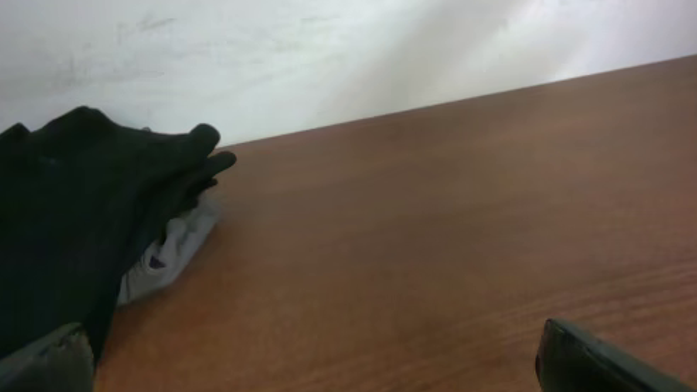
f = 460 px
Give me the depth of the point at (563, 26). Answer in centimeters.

66.7

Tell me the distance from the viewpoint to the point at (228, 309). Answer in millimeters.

353

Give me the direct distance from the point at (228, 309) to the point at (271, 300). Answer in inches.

1.3

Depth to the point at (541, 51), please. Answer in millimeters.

677

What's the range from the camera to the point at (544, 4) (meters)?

0.644

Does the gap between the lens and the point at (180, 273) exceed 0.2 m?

yes

